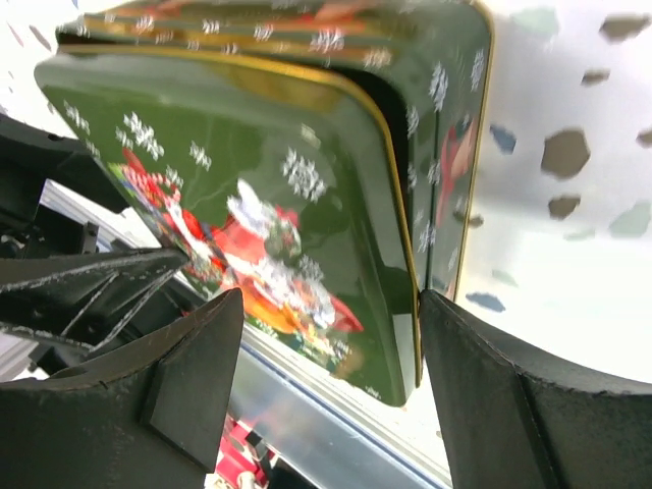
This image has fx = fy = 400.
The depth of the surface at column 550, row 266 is 0.165 m.
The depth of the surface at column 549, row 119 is 0.129 m.
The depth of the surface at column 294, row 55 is 0.106 m.
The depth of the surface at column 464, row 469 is 0.100 m.
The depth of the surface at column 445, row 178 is 0.129 m.
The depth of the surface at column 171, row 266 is 0.225 m.
